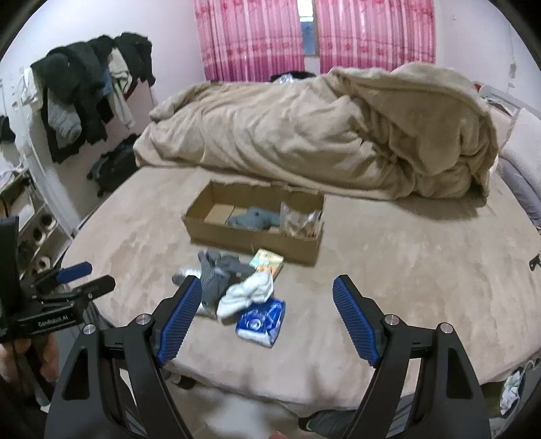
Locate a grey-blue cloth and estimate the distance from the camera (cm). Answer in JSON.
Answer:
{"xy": [254, 217], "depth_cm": 37.7}

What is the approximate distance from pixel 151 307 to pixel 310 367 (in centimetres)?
28.3

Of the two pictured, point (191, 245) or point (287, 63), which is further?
point (287, 63)

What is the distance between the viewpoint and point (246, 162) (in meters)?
0.549

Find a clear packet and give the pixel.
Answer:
(300, 222)

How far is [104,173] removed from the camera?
47.08 inches

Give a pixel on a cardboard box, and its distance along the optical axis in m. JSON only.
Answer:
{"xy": [250, 241], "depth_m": 0.354}

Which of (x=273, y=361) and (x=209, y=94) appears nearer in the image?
(x=273, y=361)

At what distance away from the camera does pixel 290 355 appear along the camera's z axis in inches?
9.93

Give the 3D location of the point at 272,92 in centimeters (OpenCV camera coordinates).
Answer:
(2.0, -47.3, 65.8)

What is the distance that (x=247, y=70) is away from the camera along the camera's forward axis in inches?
87.41

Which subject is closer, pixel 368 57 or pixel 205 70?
pixel 368 57

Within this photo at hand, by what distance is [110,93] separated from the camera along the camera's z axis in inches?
39.54

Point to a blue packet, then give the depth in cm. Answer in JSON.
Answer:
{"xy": [260, 320], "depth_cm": 27.4}

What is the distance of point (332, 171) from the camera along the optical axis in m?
0.466

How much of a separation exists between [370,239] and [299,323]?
22.3 centimetres

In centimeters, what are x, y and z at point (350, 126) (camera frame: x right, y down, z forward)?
(19.5, -22.3, 42.5)

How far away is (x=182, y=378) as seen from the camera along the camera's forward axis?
526 millimetres

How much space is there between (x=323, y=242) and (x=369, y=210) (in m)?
0.161

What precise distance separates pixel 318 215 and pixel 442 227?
35.0 cm

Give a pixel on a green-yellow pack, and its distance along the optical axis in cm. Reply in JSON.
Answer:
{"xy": [268, 261], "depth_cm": 33.4}

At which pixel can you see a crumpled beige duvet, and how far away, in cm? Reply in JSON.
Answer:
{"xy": [338, 134], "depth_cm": 42.3}

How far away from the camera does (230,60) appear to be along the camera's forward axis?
214.3 centimetres
